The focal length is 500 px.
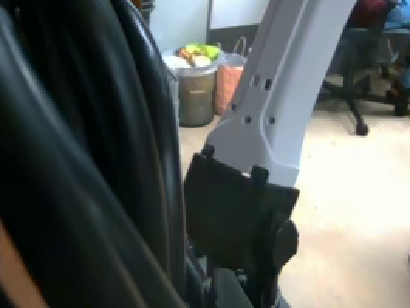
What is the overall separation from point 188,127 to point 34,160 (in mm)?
2432

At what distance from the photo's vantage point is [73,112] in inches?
2.86

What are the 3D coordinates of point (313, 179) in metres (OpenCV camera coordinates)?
(0.453, 0.101, 2.143)

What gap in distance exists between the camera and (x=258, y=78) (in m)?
0.38

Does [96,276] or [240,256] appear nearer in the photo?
[96,276]

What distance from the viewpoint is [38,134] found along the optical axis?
6.0 cm

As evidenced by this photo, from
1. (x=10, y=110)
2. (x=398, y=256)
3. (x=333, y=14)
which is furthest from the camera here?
(x=398, y=256)

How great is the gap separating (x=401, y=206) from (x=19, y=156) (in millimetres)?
2088

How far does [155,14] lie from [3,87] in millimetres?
2389

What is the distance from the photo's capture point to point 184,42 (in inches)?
98.65

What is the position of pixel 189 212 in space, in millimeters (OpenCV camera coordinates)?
(-12, 45, 397)

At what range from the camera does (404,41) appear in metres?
2.57

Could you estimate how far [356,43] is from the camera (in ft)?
8.72

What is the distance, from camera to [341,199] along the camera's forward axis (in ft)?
6.66

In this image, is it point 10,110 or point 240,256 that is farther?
point 240,256

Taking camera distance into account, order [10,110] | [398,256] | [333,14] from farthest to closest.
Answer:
[398,256], [333,14], [10,110]

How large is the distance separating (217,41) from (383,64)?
93.1cm

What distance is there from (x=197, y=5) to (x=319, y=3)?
215.2cm

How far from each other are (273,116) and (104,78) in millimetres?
309

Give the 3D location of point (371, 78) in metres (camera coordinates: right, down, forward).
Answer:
(0.928, -0.425, 2.797)

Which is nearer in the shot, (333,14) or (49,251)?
(49,251)

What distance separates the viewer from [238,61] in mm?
2567

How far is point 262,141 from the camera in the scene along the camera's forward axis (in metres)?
0.37
